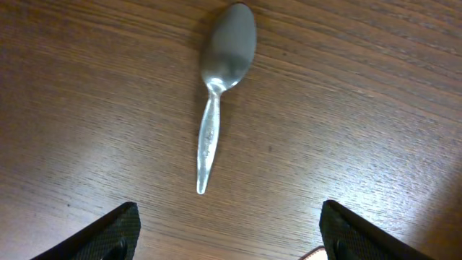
the spoon separation from fingertips: 7.4 cm
